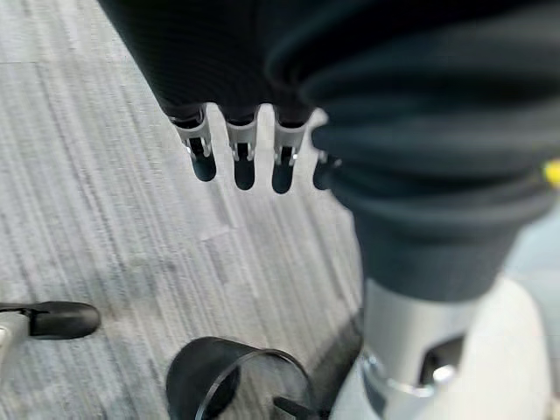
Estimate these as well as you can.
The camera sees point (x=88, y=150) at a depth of 52 centimeters.
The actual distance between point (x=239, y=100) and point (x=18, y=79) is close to 64 centimeters.
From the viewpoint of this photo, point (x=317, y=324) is 74 centimeters away.
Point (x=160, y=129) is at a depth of 59 centimeters.
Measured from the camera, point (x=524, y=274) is 63 centimeters away.
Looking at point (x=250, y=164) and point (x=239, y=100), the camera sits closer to point (x=239, y=100).
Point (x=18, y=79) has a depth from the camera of 47 centimeters.
